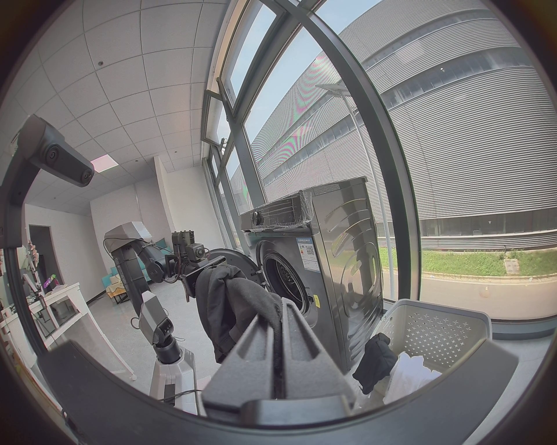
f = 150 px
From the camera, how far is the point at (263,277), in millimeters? 846 millimeters.
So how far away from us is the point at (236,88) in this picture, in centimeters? 154.7 centimeters.
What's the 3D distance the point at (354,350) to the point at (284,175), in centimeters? 139.4 centimeters.
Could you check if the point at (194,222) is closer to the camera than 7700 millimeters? Yes.
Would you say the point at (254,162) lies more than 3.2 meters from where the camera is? No.
